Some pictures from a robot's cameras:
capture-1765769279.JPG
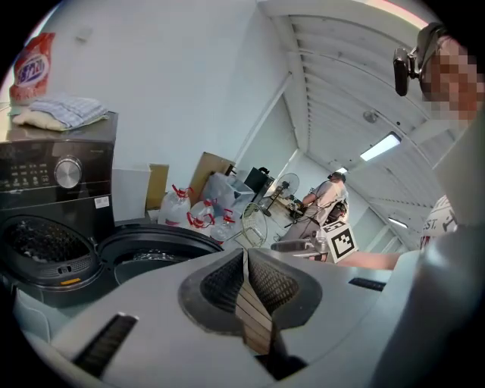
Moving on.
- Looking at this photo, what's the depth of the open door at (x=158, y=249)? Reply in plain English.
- The estimated depth of the open door at (x=158, y=249) from the camera is 0.23 metres.
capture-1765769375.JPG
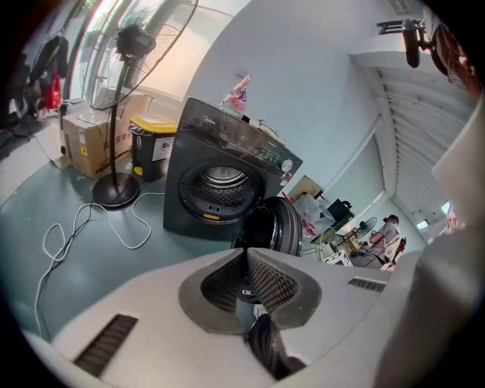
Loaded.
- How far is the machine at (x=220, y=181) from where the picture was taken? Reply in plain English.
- The z-distance from the camera to the machine at (x=220, y=181) is 0.67 metres.
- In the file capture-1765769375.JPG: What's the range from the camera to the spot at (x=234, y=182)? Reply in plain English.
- From where the picture was taken, the spot at (x=234, y=182) is about 0.68 metres away.
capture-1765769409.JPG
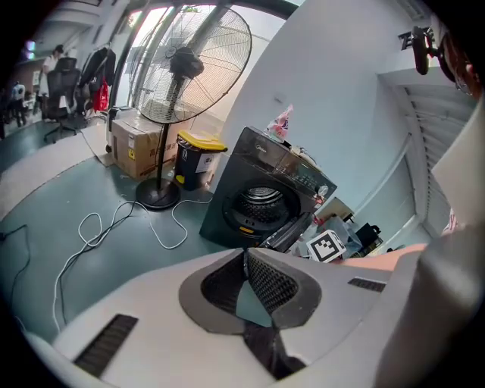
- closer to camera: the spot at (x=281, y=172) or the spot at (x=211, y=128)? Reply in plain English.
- Between the spot at (x=281, y=172) and the spot at (x=211, y=128), the one more in the foreground is the spot at (x=281, y=172).
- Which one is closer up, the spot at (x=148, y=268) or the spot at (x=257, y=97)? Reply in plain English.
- Looking at the spot at (x=148, y=268) and the spot at (x=257, y=97), the camera sits closer to the spot at (x=148, y=268).
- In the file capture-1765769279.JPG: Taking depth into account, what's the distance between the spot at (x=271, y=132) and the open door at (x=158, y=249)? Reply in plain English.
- The distance from the spot at (x=271, y=132) to the open door at (x=158, y=249) is 2.54 metres.
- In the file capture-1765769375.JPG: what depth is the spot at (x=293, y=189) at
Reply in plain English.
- In camera coordinates, the spot at (x=293, y=189) has a depth of 1.64 metres.
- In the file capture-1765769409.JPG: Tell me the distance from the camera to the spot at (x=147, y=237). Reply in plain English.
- Seen from the camera, the spot at (x=147, y=237) lies at a depth of 0.63 metres.
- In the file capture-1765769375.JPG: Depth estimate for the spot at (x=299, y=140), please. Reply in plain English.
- Measured from the camera, the spot at (x=299, y=140) is 1.20 metres away.
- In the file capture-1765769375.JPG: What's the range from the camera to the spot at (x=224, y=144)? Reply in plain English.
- Measured from the camera, the spot at (x=224, y=144) is 0.42 metres away.
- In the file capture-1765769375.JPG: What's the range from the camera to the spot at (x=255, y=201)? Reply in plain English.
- Relative to the camera, the spot at (x=255, y=201) sits at a depth of 0.67 metres.
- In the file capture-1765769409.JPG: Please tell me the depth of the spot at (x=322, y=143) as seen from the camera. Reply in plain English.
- The depth at the spot at (x=322, y=143) is 1.05 metres.
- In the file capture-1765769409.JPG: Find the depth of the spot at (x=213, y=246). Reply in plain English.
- The distance between the lens and the spot at (x=213, y=246) is 0.83 metres.
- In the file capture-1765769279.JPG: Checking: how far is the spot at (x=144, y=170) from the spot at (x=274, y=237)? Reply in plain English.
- Going straight from the spot at (x=144, y=170) to the spot at (x=274, y=237) covers 2.50 metres.
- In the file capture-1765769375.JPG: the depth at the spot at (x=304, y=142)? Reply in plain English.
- The spot at (x=304, y=142) is at a depth of 1.22 metres.
